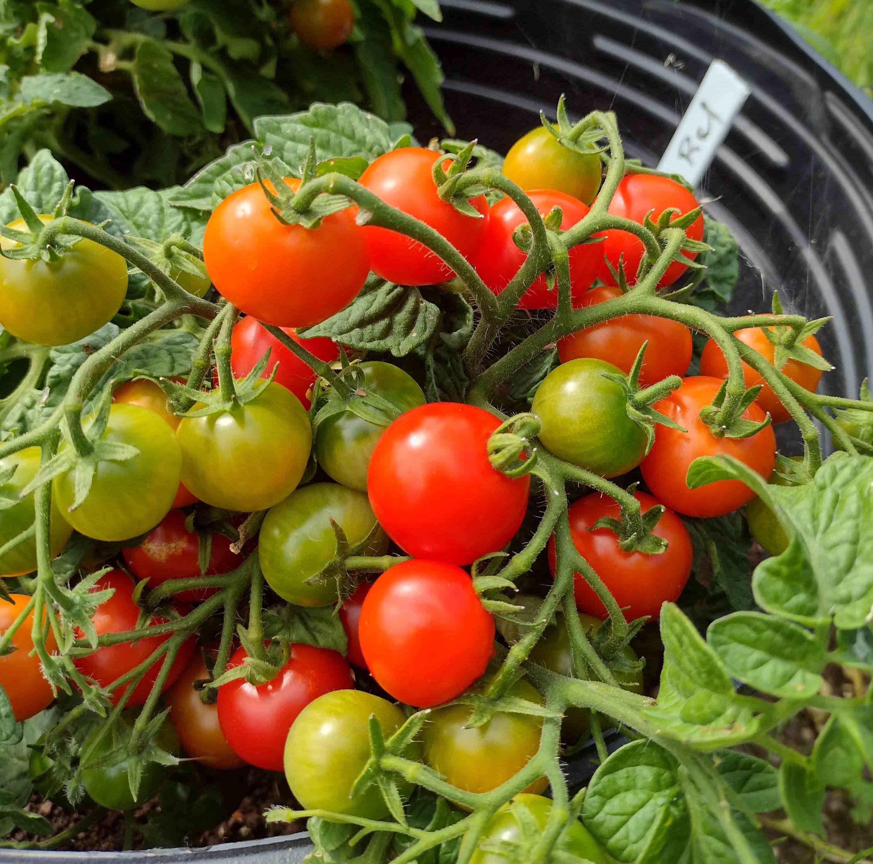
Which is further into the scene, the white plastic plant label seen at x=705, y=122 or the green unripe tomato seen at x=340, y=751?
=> The white plastic plant label.
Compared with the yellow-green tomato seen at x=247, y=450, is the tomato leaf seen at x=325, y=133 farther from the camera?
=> Yes.
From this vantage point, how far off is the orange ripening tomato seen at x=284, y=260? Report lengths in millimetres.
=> Approx. 206 mm.
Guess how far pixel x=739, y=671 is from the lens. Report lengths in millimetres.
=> Approx. 185 mm.
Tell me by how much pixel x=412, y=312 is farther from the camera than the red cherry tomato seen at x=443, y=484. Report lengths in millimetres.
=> Approx. 34 mm.
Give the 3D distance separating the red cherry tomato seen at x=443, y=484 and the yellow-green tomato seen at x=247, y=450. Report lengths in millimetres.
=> Approx. 38 mm.
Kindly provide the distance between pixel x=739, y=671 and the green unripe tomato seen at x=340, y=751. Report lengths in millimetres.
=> Approx. 77 mm.
